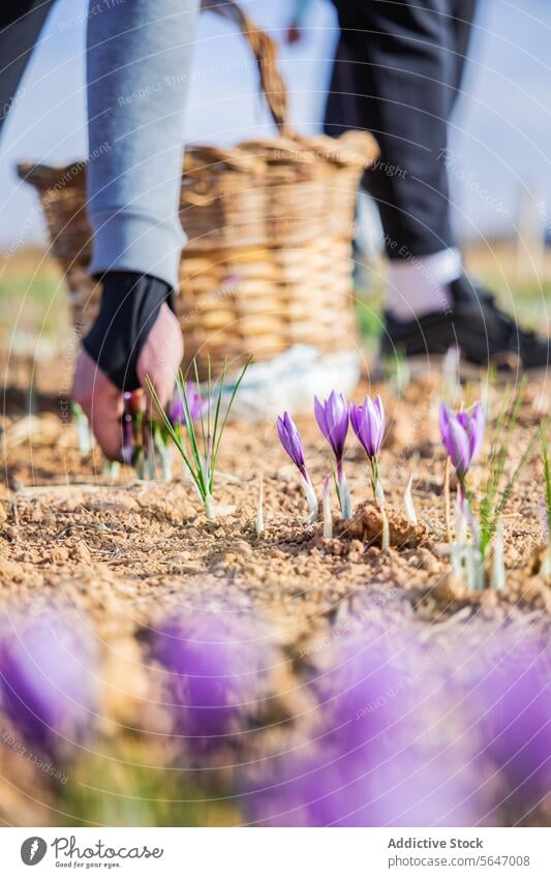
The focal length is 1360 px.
[request] How far is the black fingerless glove at pixel (125, 324) from where the picture was taken?
1) 3.77 m
2) 2.26 m
3) 1.36 m
4) 6.28 m
[reply] 3
[request] Which is farther out, the black shoe at pixel (467, 335) or the gray sweatshirt cuff at pixel (136, 245)?
1) the black shoe
2) the gray sweatshirt cuff
[reply] 1
[request] Q: distance between the black fingerless glove at pixel (125, 324) and the gray sweatshirt cuff at pixel (136, 245)?
1) 0.08 m
2) 0.05 m
[reply] 1
[request] depth from camera for the point at (30, 592)
1) 0.52 m
2) 1.13 m
3) 0.11 m
4) 0.24 m
[reply] 2
[request] Please estimate how far the point at (268, 254) lies from the black shoe at pixel (467, 335).
1) 0.31 m
2) 0.19 m
[reply] 1
[request] Checking: how far is the point at (167, 55) from my camera right now?
1) 1.34 m
2) 0.74 m
[reply] 1
